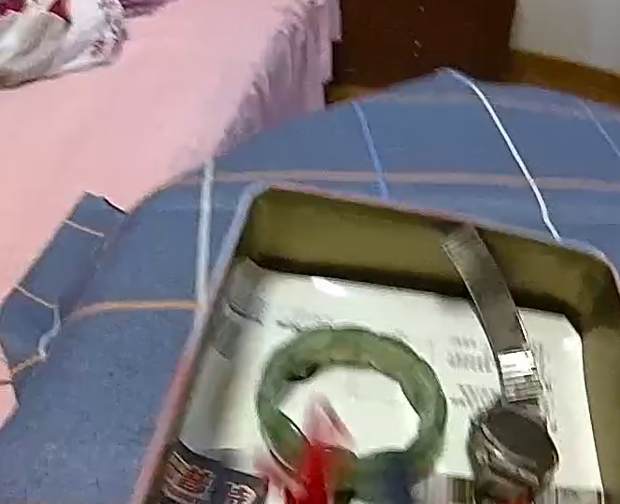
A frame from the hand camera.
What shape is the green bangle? A round ring
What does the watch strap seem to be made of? Metal
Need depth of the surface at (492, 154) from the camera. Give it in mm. I'd say 334 mm.
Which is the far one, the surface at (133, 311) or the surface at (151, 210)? The surface at (151, 210), by depth.
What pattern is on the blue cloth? Crossing white, blue and orange lines
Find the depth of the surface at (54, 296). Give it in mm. Somewhere near 410 mm.
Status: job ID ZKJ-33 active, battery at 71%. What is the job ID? ZKJ-33
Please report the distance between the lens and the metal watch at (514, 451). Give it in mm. Estimated at 173 mm.
